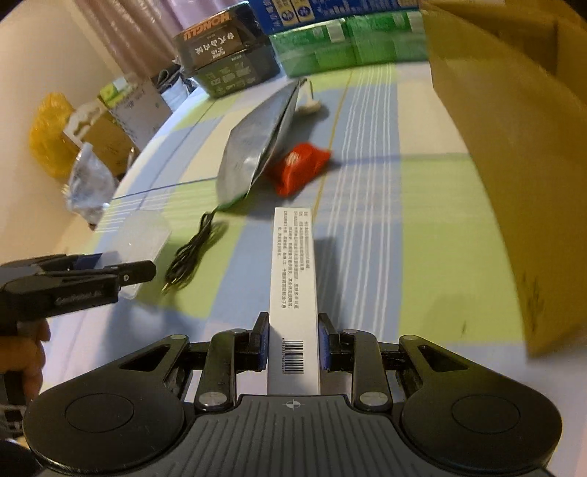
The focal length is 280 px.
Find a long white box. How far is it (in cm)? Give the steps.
Position in the image: (294, 294)
Edges: (269, 301), (317, 301)
Apparent size = 317 - 269 = 48 px
Actual size ≈ 2.3 cm
Depth = focal length × actual size / apparent size = 280 × 2.3 / 48 = 13.4 cm
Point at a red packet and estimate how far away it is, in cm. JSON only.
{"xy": [299, 167], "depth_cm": 25.6}
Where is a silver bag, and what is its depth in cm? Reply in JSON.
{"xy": [257, 147], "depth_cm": 24.8}
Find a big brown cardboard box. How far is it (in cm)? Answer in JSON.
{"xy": [514, 165], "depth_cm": 11.5}
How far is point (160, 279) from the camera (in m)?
0.265
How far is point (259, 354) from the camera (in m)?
0.096
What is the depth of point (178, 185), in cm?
35.8
